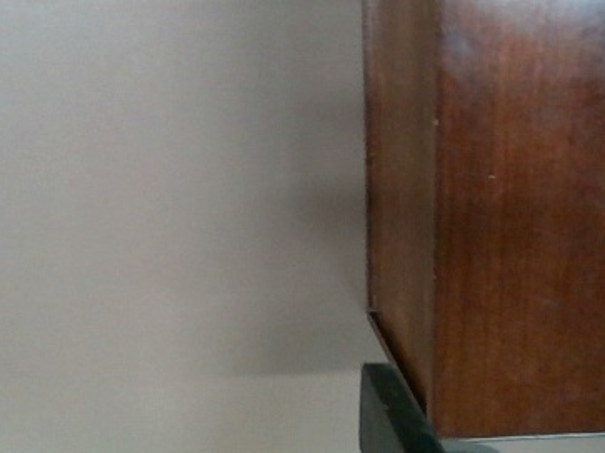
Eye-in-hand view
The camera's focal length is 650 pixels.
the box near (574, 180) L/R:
right
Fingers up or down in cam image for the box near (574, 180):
up
